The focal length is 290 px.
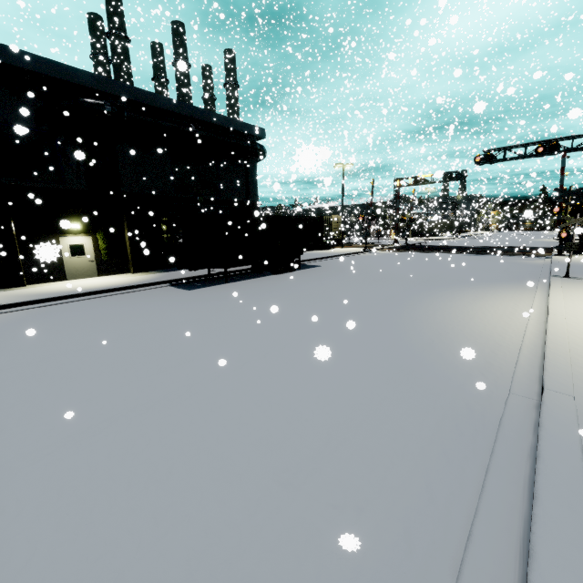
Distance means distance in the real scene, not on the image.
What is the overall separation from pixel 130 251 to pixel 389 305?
51.7ft

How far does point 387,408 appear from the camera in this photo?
449cm

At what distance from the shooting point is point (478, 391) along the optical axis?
4.93 m

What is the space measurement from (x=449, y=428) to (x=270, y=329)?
5124mm

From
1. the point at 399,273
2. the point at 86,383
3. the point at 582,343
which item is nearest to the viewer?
the point at 86,383

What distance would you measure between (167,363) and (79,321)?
5343mm

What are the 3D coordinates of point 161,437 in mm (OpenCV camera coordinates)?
(-1778, 2002, 3992)

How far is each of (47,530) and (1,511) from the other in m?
0.69

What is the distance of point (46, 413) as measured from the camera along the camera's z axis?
4605 millimetres

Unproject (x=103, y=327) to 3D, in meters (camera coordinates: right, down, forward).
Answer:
(-5.67, 1.08, 8.78)

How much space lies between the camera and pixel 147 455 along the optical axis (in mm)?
3668

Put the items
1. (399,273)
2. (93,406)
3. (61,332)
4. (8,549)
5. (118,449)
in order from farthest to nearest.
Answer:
(399,273)
(61,332)
(93,406)
(118,449)
(8,549)

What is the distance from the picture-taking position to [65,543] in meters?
2.65

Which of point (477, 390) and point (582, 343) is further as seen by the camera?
point (582, 343)

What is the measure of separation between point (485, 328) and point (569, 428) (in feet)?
15.8

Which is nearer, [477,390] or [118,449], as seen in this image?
[118,449]

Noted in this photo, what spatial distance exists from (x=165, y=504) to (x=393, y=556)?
223 centimetres

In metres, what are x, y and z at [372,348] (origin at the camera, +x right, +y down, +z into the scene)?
(1.87, 1.32, 6.76)

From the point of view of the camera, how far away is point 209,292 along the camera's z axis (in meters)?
13.4

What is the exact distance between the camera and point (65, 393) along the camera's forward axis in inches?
204

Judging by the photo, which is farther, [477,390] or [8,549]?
[477,390]

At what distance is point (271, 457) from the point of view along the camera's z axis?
359 centimetres

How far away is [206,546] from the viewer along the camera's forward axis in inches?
103
